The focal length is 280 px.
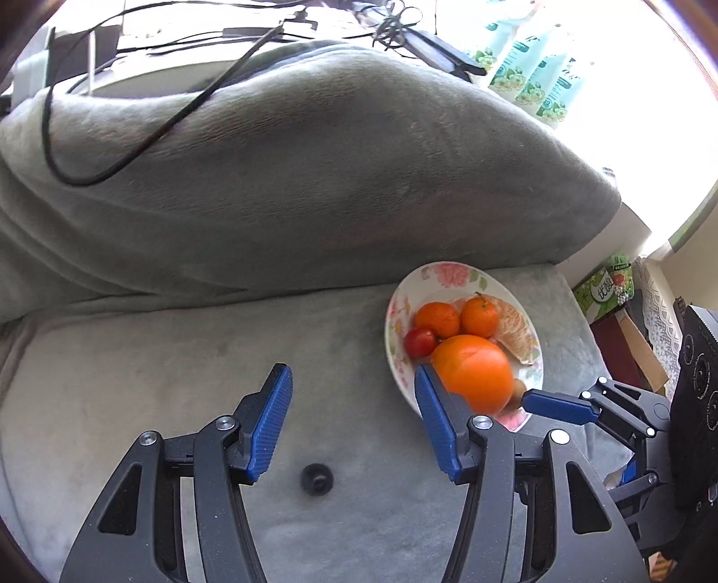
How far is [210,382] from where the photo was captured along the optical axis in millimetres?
183

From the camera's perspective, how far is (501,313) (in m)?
0.241

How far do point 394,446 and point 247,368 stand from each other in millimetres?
129

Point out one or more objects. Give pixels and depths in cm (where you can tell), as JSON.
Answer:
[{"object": "floral plate", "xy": [397, 314], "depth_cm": 22.6}, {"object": "bulging grey cushion", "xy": [287, 180], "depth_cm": 12.5}, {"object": "green box", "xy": [606, 292]}]

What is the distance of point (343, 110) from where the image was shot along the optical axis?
0.340 ft

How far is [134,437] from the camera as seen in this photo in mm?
139

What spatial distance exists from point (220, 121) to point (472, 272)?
26.5 cm

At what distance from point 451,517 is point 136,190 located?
0.990 feet

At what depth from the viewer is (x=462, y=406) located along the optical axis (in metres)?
0.086

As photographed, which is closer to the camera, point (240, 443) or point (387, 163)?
point (240, 443)

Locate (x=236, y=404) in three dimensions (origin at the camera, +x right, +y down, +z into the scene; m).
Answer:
(-0.086, 0.080, 0.181)

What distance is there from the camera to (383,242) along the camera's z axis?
0.694 feet

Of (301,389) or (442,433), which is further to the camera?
(301,389)

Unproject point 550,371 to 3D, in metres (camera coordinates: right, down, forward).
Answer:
(0.243, 0.093, 0.269)

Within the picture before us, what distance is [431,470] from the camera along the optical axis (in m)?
0.186

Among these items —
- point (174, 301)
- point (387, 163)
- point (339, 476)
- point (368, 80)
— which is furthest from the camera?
point (174, 301)

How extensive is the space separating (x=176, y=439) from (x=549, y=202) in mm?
340

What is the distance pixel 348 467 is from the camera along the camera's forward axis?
0.176m
